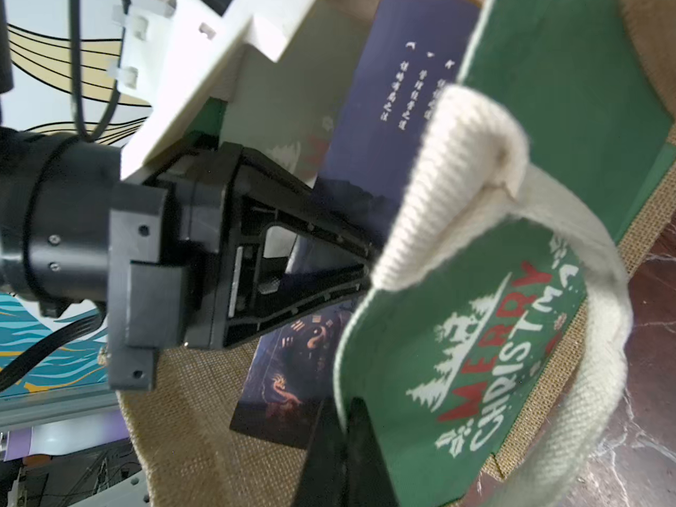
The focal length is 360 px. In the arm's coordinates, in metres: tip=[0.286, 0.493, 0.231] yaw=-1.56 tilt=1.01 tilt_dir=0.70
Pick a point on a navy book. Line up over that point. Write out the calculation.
Navy book: at (426, 19)
Spot straight below the gripper: (481, 378)
Gap right in the picture ≈ 0.021 m, ignoring height (the point only appears left of the landing spot because of the viewpoint)
Gap up in the picture ≈ 0.115 m
Picture right, in the arm's axes = (cos(yaw), sin(yaw)) = (cos(-1.56), sin(-1.56)) = (0.011, -1.000)
Picture up, in the arm's axes = (-sin(yaw), cos(yaw)) = (1.000, 0.011)
Move = gap right * picture right + gap up * picture up = 0.021 * (0.011, -1.000) + 0.115 * (1.000, 0.011) = (0.115, -0.020) m
New position = tip + move = (0.286, 0.493) + (0.115, -0.020) = (0.401, 0.473) m
Length of the move = sqrt(0.115^2 + (-0.020)^2) = 0.117 m
Lined up before the move (within 0.02 m)? 0.117 >= 0.02, so no
